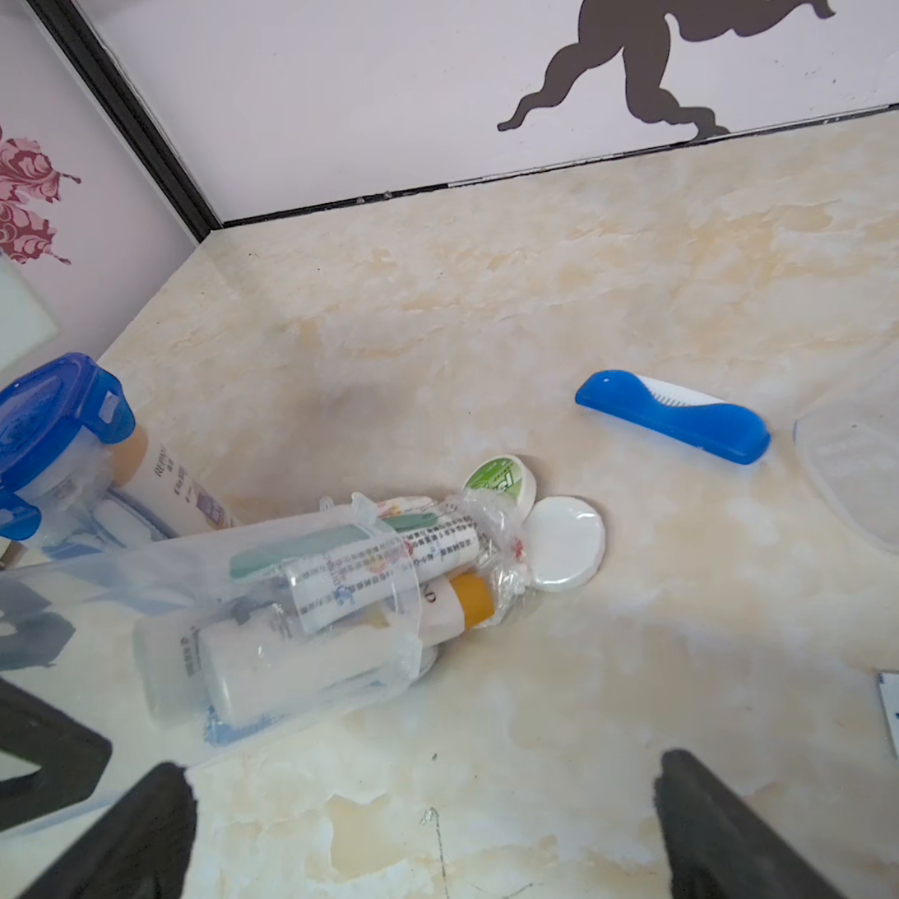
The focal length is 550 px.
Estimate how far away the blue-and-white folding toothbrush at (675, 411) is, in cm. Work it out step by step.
Real span ≈ 9.6 cm
Edge pixels: (589, 379), (767, 445)
Apparent span = √((767 − 589)² + (445 − 379)²) = 190 px
Depth = focal length × real span ÷ apparent span = 550 × 9.6 ÷ 190 = 27.8 cm
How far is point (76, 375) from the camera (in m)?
0.259
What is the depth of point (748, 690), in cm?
21.0
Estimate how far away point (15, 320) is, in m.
0.133
